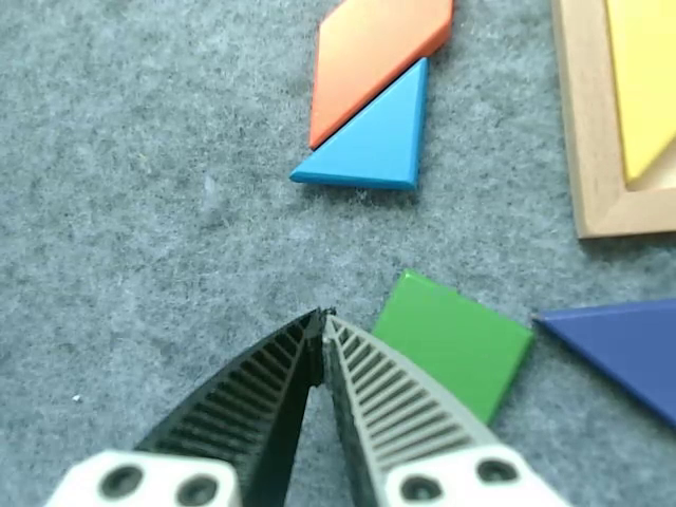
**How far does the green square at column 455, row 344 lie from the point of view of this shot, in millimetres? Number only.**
119

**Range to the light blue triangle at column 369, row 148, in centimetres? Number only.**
12.5

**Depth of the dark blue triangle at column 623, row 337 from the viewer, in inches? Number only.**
4.4

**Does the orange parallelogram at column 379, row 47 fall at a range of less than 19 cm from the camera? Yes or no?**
Yes.

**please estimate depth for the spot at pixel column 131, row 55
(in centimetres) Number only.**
14.8

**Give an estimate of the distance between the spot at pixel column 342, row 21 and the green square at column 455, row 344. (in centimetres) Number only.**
9.0

